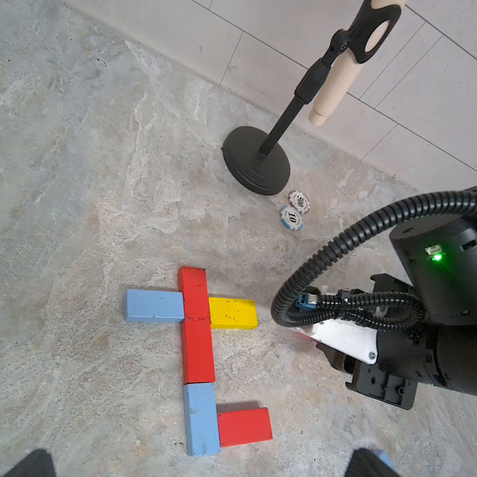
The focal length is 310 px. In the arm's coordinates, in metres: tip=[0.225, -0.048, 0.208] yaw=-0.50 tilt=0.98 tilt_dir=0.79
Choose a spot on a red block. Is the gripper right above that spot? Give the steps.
Red block: pixel (243, 426)
Going straight down, the gripper lands at: (110, 449)
Gap right in the picture ~ 0.125 m
Gap up in the picture ~ 0.018 m
Picture right, in the arm's axes = (cos(yaw), sin(yaw)) = (cos(-0.50), sin(-0.50)) = (0.878, -0.479)
Picture up, in the arm's axes = (-sin(yaw), cos(yaw)) = (0.479, 0.878)
Move = gap right * picture right + gap up * picture up = 0.125 * (0.878, -0.479) + 0.018 * (0.479, 0.878) = (0.118, -0.044) m
Goal = tip + move = (0.225, -0.048) + (0.118, -0.044) = (0.343, -0.092) m
Length of the move = sqrt(0.118**2 + (-0.044)**2) = 0.126 m
Lined up (within 0.02 m)? 0.126 >= 0.02, so no
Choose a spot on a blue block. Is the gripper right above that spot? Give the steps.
Blue block: pixel (200, 409)
Going straight down, the gripper lands at: (110, 449)
Gap right in the picture ~ 0.079 m
Gap up in the picture ~ 0.031 m
Picture right, in the arm's axes = (cos(yaw), sin(yaw)) = (cos(-0.50), sin(-0.50)) = (0.878, -0.479)
Picture up, in the arm's axes = (-sin(yaw), cos(yaw)) = (0.479, 0.878)
Move = gap right * picture right + gap up * picture up = 0.079 * (0.878, -0.479) + 0.031 * (0.479, 0.878) = (0.084, -0.011) m
Goal = tip + move = (0.225, -0.048) + (0.084, -0.011) = (0.309, -0.059) m
Length of the move = sqrt(0.084**2 + (-0.011)**2) = 0.085 m
Lined up (within 0.02 m)? 0.085 >= 0.02, so no
